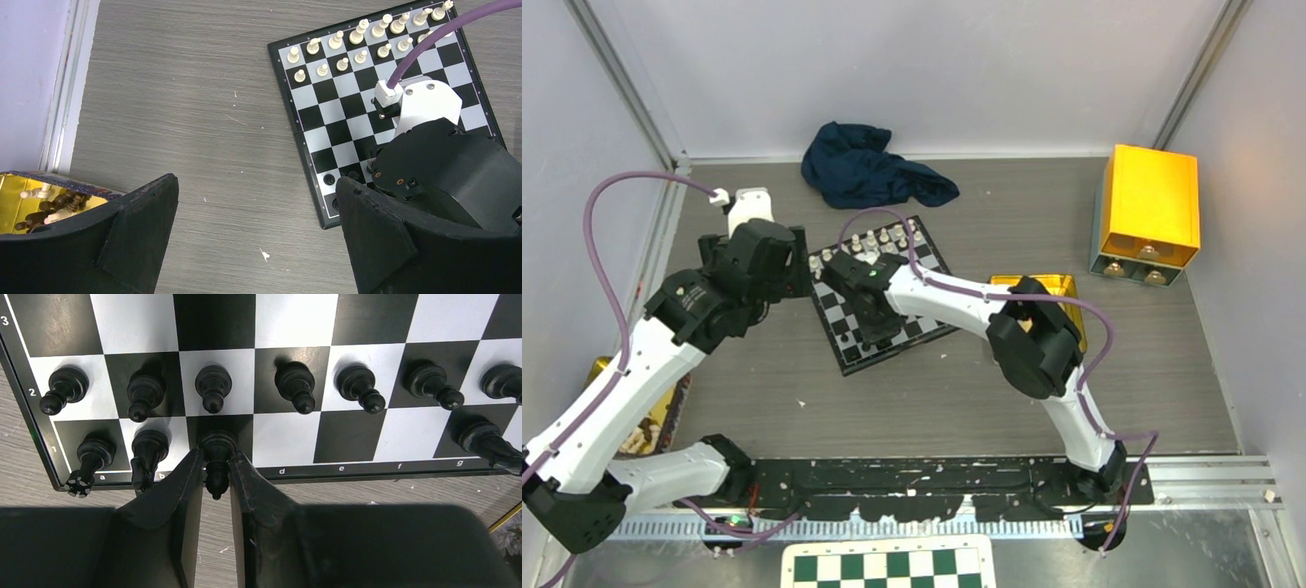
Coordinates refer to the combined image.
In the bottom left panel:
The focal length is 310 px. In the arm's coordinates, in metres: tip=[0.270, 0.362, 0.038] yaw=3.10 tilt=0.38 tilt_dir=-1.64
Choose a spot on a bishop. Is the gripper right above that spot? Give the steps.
Bishop: pixel (217, 451)
Going straight down, the gripper lands at: (214, 456)
Error right in the image ≈ 0.002 m
Error up in the image ≈ 0.004 m
Image right, in the arm's axes = (cos(yaw), sin(yaw)) = (cos(3.10), sin(3.10)) = (-0.999, 0.042)
Image up, in the arm's axes = (-sin(yaw), cos(yaw)) = (-0.042, -0.999)
Move = error right × image right + error up × image up = 0.002 × (-0.999, 0.042) + 0.004 × (-0.042, -0.999) = (-0.002, -0.004) m
Goal = tip + move = (0.270, 0.362) + (-0.002, -0.004) = (0.268, 0.358) m
Length of the move = √((-0.002)² + (-0.004)²) = 0.004 m
Lined up (within 0.02 m)? 0.004 < 0.02, so yes
